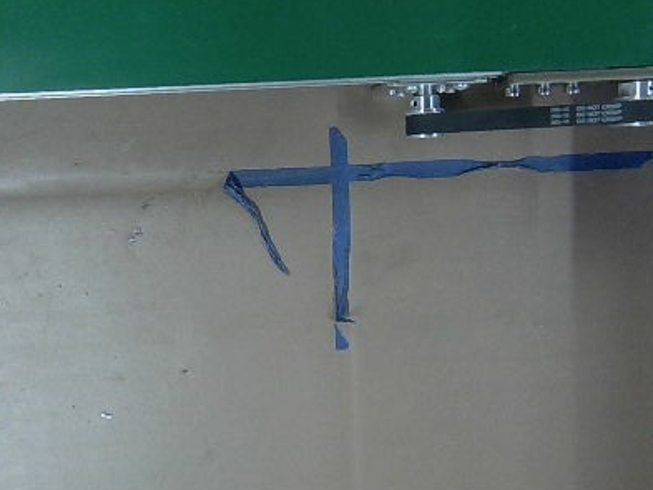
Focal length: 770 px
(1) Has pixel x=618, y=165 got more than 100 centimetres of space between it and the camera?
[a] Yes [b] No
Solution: [b] No
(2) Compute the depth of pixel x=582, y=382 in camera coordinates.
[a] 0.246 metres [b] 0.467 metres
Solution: [b] 0.467 metres
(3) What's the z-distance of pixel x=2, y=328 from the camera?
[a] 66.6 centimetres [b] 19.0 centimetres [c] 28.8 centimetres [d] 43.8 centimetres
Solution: [d] 43.8 centimetres
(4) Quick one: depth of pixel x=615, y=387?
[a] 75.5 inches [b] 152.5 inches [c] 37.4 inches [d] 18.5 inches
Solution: [d] 18.5 inches
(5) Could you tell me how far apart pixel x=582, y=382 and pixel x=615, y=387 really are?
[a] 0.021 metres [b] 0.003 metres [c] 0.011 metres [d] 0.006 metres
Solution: [a] 0.021 metres
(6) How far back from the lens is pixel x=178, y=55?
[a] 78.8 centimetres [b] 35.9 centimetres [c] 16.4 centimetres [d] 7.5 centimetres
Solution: [b] 35.9 centimetres
